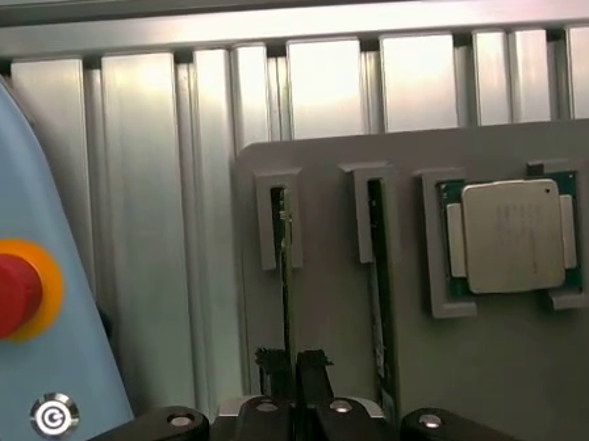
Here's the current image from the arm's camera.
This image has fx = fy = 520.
1. Is the breadth of the silver processor chip @ (510, 217) smaller than 0.09 m? (Y/N)
Y
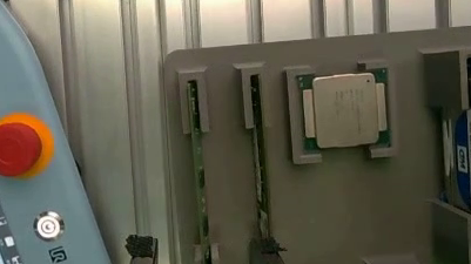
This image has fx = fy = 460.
2. Is the breadth of the square silver processor @ (345, 107) smaller than 0.02 m? (Y/N)
N
